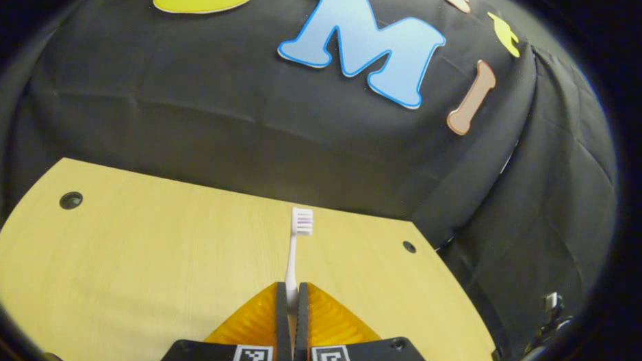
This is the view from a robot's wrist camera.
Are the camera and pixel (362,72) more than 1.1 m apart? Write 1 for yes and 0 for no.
0

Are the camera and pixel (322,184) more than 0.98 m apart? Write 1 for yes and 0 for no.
0

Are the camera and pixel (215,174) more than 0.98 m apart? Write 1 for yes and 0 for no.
0

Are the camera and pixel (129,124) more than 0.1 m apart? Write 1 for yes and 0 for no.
1

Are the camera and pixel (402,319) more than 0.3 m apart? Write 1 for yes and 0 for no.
1

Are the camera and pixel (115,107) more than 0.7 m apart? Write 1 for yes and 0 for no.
0

